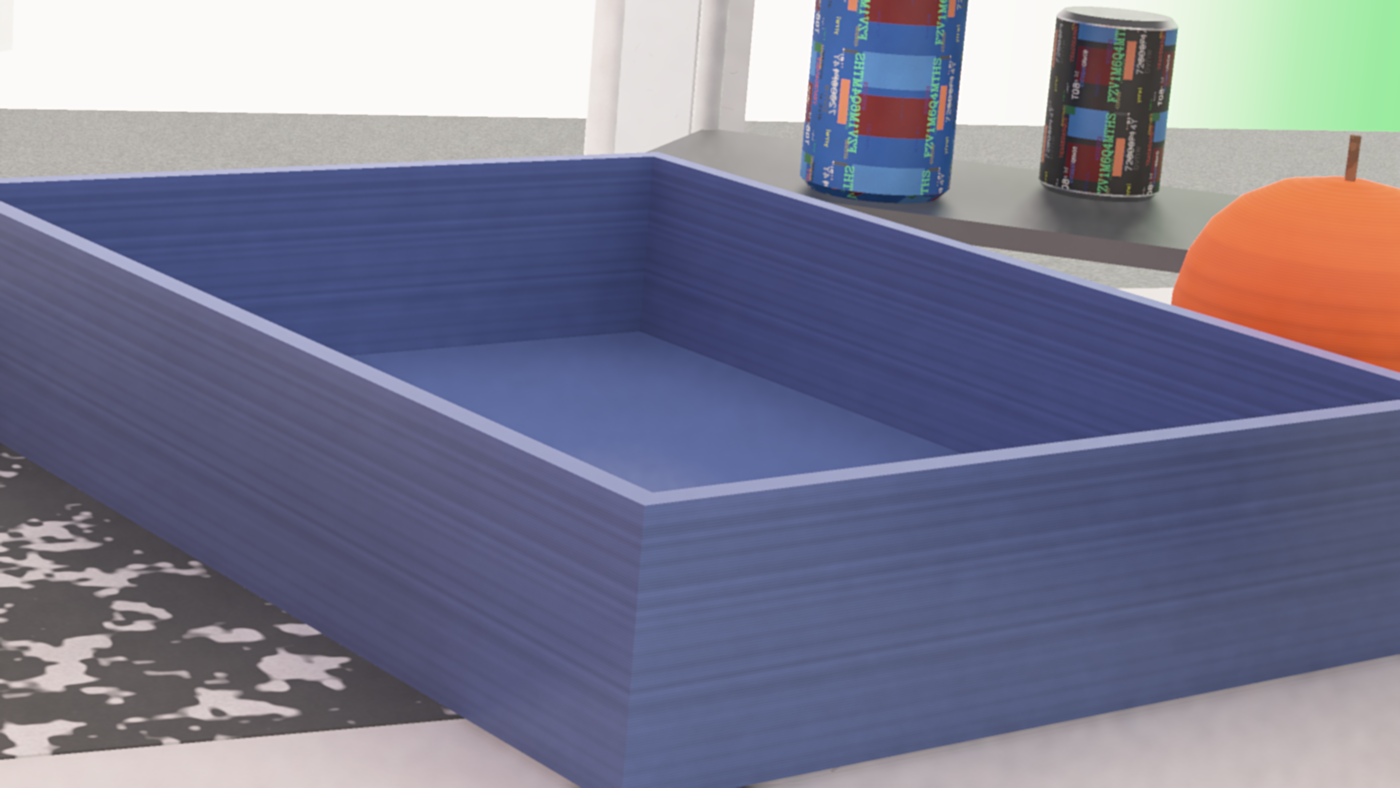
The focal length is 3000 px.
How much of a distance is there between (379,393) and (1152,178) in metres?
1.373

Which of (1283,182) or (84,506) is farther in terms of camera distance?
(1283,182)

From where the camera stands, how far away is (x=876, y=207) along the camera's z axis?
1728 millimetres

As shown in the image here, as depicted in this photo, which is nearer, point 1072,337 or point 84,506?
point 84,506

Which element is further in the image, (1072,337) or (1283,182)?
(1283,182)

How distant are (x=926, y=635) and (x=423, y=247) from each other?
261mm

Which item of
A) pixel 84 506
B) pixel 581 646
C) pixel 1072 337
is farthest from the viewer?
pixel 1072 337

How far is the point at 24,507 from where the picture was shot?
1.878 ft

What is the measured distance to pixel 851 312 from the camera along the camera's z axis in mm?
684

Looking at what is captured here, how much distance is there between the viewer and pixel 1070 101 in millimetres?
1806

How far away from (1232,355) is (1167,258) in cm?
110.2

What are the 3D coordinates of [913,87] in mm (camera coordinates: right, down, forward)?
(123, -176, 1725)

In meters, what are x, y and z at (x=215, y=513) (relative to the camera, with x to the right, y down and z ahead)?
(-0.088, 0.022, 0.542)

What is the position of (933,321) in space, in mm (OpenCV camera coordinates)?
(52, -16, 662)

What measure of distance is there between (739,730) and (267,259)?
0.853 feet

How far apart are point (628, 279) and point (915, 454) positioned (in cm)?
11.9

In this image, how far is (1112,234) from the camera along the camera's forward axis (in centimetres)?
170.4

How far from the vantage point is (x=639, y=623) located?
440 millimetres

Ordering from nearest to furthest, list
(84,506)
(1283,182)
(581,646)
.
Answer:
(581,646), (84,506), (1283,182)

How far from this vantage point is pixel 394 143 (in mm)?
5025

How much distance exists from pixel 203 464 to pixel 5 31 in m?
5.336

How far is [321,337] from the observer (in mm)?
695

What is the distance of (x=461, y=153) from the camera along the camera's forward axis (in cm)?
498.2
